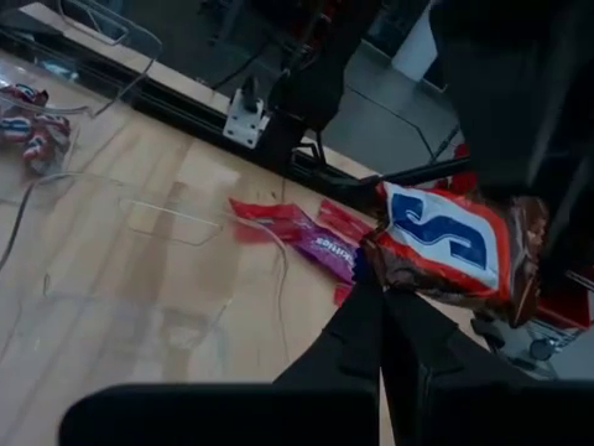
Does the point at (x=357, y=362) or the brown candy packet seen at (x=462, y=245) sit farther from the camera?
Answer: I think the brown candy packet seen at (x=462, y=245).
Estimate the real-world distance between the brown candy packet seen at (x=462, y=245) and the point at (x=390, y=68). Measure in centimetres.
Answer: ~549.4cm
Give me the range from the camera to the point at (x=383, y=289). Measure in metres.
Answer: Roughly 0.094m from the viewpoint.
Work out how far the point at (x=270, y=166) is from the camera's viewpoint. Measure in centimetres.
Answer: Roughly 61.4cm.
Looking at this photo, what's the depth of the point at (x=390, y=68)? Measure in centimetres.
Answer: I'd say 508.3cm.
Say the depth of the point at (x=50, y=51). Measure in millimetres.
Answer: Roughly 539mm.
